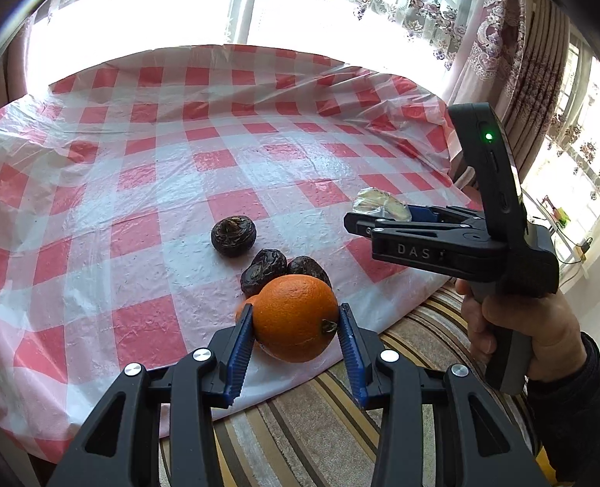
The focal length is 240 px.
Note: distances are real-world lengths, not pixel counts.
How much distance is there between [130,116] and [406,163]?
1.902 feet

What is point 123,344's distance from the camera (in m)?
0.128

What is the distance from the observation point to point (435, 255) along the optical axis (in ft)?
0.391

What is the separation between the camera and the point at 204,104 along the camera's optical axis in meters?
0.424

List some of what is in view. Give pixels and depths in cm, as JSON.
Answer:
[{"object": "large orange", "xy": [295, 318], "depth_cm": 10.1}]

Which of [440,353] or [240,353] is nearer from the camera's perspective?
[240,353]

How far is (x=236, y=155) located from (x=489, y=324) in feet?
1.178

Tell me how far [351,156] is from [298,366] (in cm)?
36.1

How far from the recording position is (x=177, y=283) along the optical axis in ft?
0.574

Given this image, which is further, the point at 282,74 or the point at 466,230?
the point at 282,74

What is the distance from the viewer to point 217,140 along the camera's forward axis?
1.160 ft

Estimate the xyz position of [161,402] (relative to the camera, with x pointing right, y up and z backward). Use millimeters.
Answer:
(-48, -54, -58)

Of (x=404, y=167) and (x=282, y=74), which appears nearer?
(x=404, y=167)

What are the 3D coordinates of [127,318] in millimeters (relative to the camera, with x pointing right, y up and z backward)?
(-134, -57, -143)

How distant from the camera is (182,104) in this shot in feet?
1.307

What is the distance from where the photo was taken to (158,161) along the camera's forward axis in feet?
0.942

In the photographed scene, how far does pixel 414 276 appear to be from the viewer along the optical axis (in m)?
0.232

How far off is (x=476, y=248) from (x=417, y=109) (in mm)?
496
